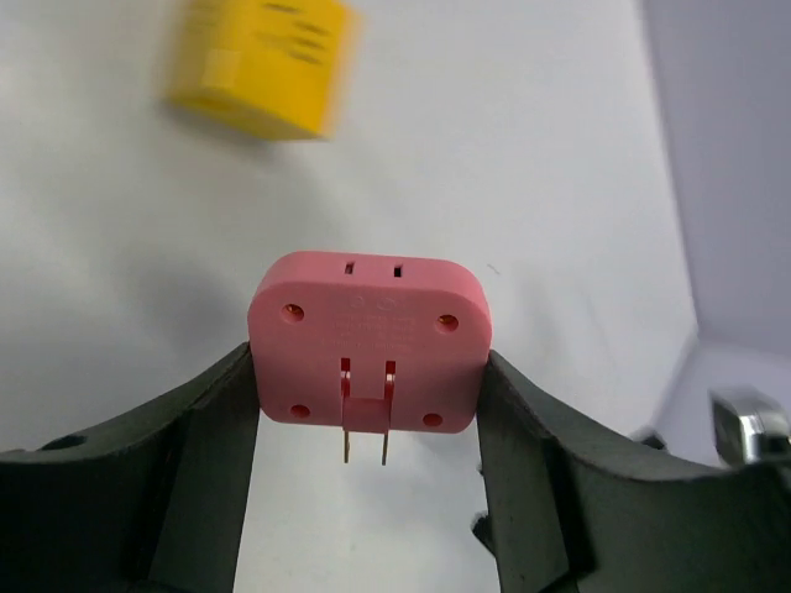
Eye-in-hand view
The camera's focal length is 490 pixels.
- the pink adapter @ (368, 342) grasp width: 6.2 cm
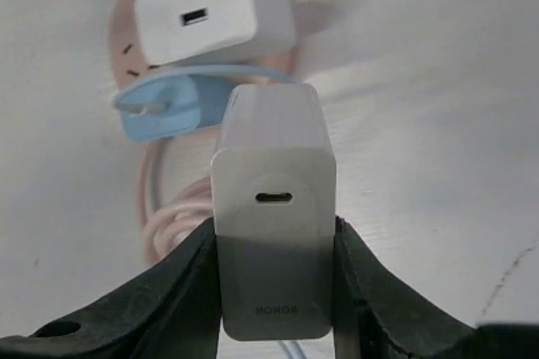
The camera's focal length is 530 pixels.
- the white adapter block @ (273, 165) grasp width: 2.7 cm
